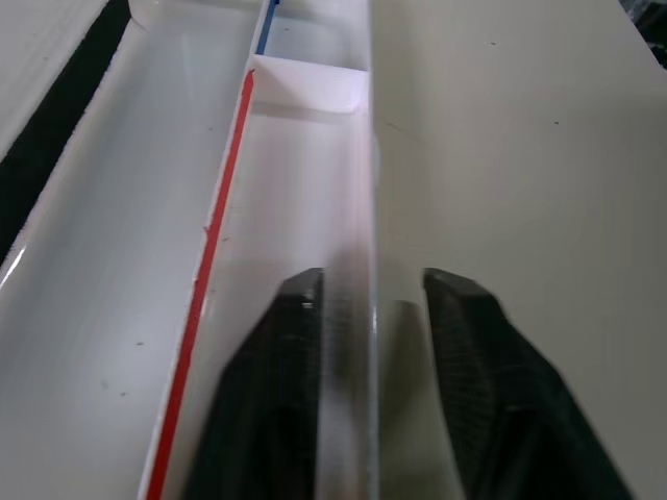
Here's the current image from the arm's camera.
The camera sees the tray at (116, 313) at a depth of 0.096 meters.
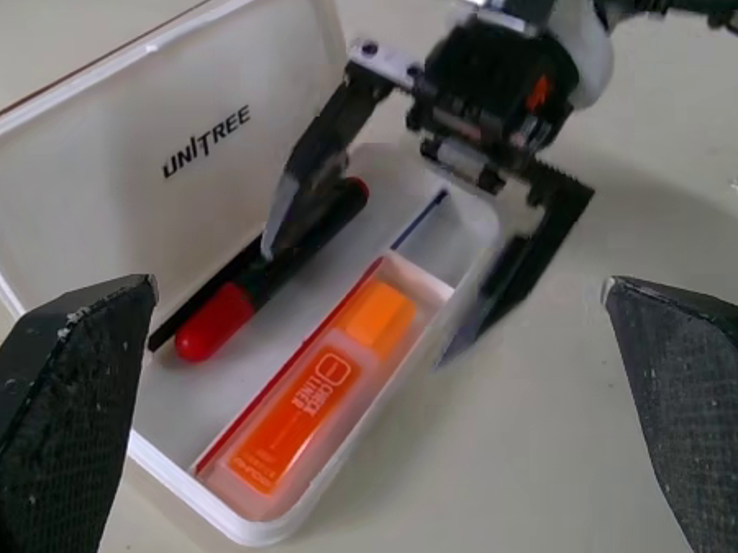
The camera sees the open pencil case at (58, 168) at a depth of 0.206 meters.
